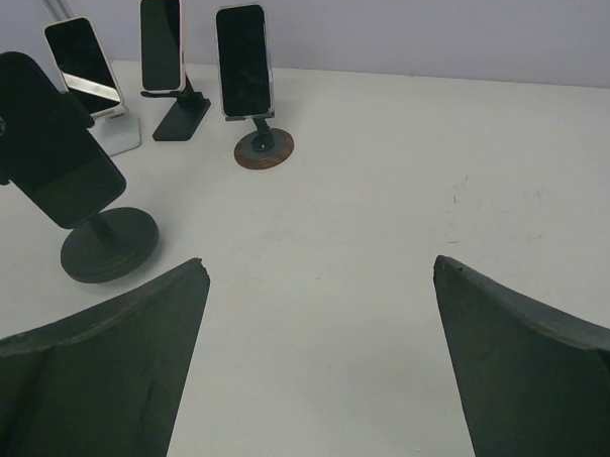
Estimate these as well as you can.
remaining stroke from the jaw tips to the black phone near (56, 139): 19.1 cm
the black phone near (56, 139) left/right from fingers: 23.5 cm to the left
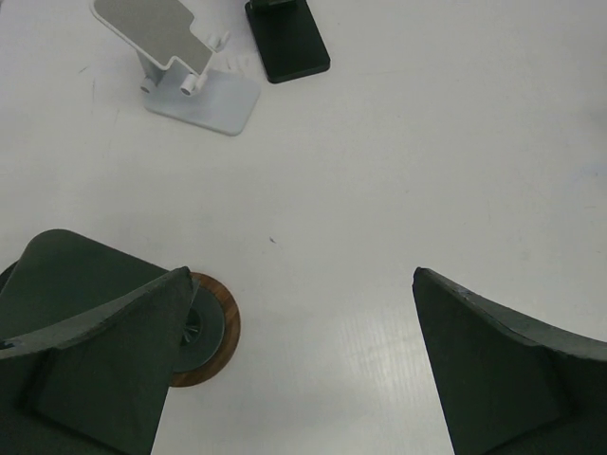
remaining stroke from the jaw tips to the grey stand near (175, 48): 24.0 cm
the grey stand near (175, 48) left/right from fingers: 11.0 cm to the left
